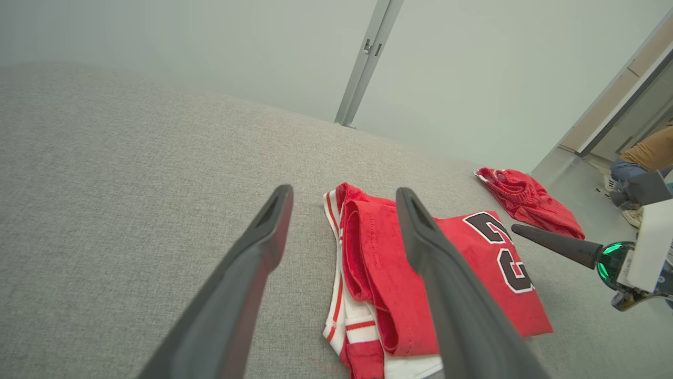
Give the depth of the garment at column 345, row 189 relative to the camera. Approximately 10.1 in.
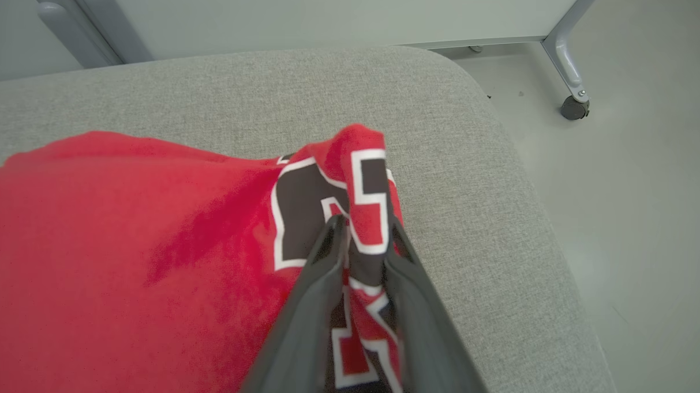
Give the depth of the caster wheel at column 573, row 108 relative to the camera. Approximately 22.5 in.
